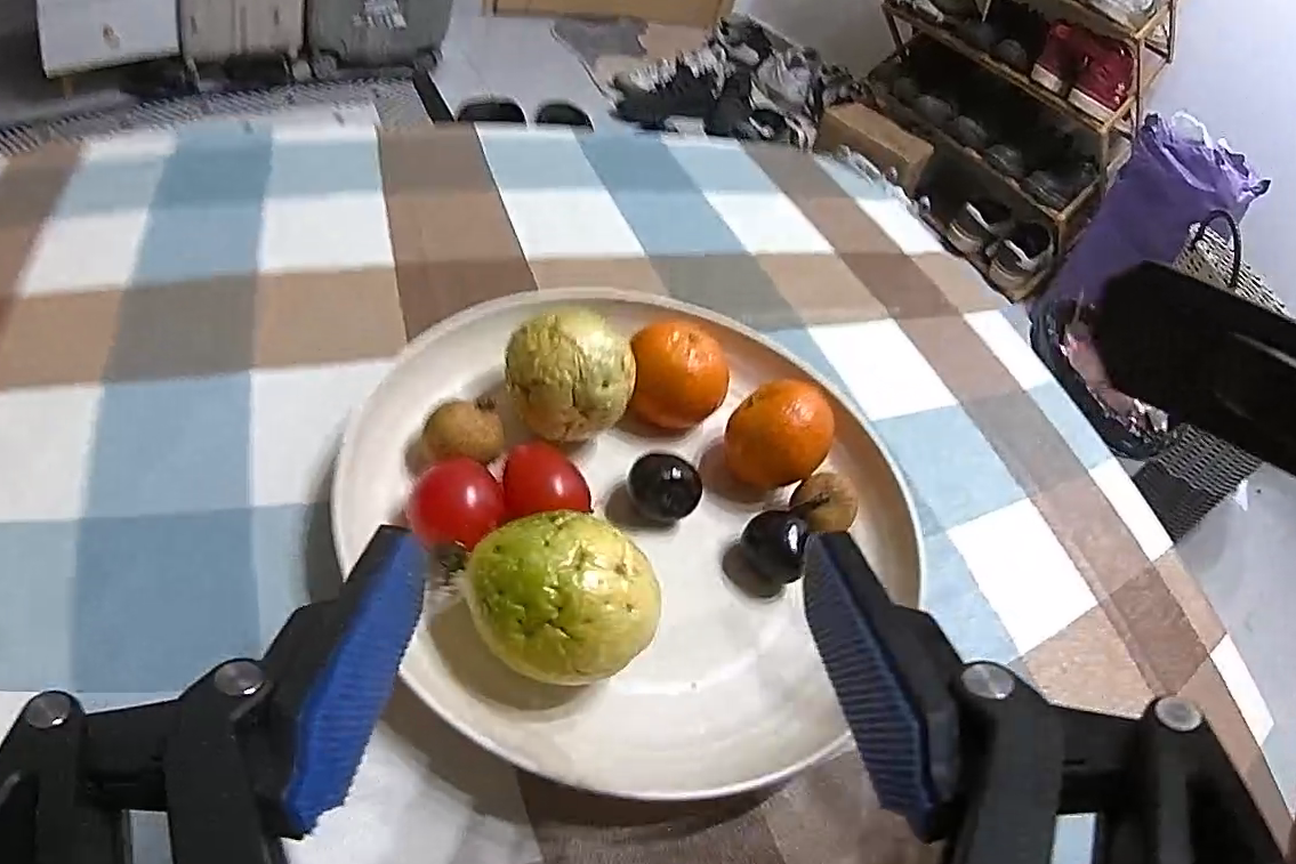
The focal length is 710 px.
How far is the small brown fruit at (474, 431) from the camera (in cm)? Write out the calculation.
True span ≈ 3.0 cm
Opposite edges: (423, 429), (504, 433)
Span in pixels = √((504 − 423)² + (433 − 429)²) = 81 px
Distance from the camera = focal length × true span / span in pixels = 710 × 3.0 / 81 = 26.3 cm
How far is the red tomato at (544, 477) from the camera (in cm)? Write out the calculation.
True span ≈ 2.7 cm
Opposite edges: (503, 482), (580, 474)
Span in pixels = √((580 − 503)² + (482 − 474)²) = 77 px
Distance from the camera = focal length × true span / span in pixels = 710 × 2.7 / 77 = 24.9 cm
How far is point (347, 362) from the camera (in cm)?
29.8
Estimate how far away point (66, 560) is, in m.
0.191
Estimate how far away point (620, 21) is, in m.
2.601
